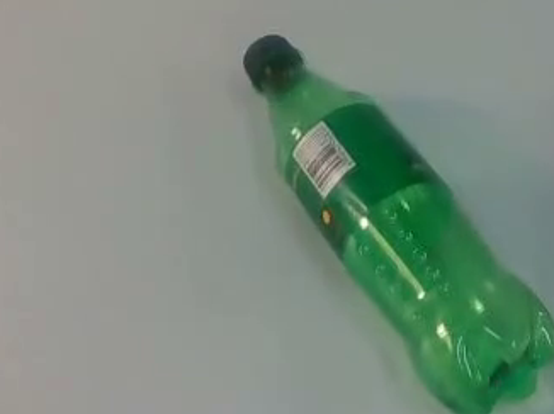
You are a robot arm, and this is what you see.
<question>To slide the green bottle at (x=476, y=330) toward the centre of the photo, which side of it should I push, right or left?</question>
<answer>right</answer>
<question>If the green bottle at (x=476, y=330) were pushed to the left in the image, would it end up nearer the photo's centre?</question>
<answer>yes</answer>
